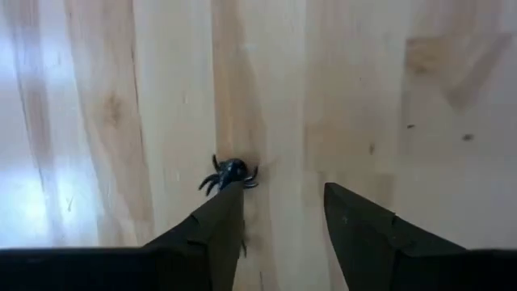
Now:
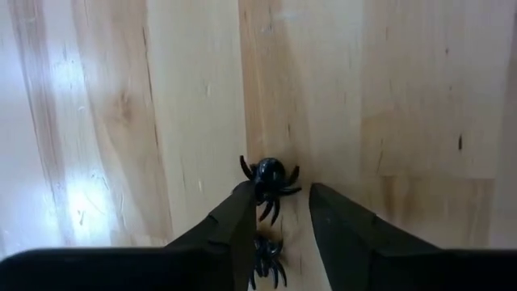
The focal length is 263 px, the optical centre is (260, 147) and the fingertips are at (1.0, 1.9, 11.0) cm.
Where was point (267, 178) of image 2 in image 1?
[233, 174]
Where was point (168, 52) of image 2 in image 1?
[153, 67]
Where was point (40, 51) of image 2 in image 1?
[35, 55]
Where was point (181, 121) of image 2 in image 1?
[163, 124]
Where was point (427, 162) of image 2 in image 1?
[349, 162]
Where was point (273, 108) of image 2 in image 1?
[238, 117]
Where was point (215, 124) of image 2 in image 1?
[191, 128]
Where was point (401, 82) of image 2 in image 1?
[330, 99]
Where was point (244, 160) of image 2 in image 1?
[215, 158]
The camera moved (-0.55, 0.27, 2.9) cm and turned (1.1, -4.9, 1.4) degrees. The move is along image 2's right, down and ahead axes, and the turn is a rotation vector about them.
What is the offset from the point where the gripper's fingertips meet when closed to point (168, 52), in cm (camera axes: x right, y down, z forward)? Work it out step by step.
Same point in image 1: (153, 67)
Lens distortion: small
With the camera's turn undone = (153, 67) rotated by (-1.1, 4.9, -1.4) degrees = (177, 77)
Shift in y = 77 - 52 = 25 px
Pixels from centre = 77 - 147 = -70 px
Depth = (focal length × move down - pixels from centre × move ahead) / shift = (263 × 0.27 - (-70) × 2.9) / 25 = (71.01 - (-203)) / 25 = 274.01 / 25 = 11.0 cm
Right of the camera = (x - centre x) × depth / focal length = (168 - 260) × 11.0 / 263 = -3.8 cm
Down from the camera = (y - centre y) × depth / focal length = (52 - 147) × 11.0 / 263 = -4.0 cm
Offset = (right, down, depth) - fingertips = (-3.8, -4.0, 11.0) - (1.0, 1.9, 11.0) = (-4.8, -5.9, 0.0) cm
Would closing now pinch that exact spot? no
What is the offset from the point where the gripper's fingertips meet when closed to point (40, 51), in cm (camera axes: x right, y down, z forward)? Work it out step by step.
Same point in image 1: (35, 55)
Lens distortion: small
With the camera's turn undone = (35, 55) rotated by (-1.1, 4.9, -1.4) degrees = (71, 71)
Shift in x = 71 - 40 = 31 px
Pixels from centre = 71 - 260 = -189 px
Depth = (focal length × move right - pixels from centre × move ahead) / shift = (263 × (-0.55) - (-189) × 2.9) / 31 = (-144.65 - (-548.1)) / 31 = 403.45 / 31 = 13.0 cm
Right of the camera ≈ -11.1 cm
Down from the camera ≈ -4.8 cm
Offset = (right, down, depth) - fingertips = (-11.1, -4.8, 13.0) - (1.0, 1.9, 11.0) = (-12.1, -6.7, 2.0) cm
Would closing now pinch that exact spot? no
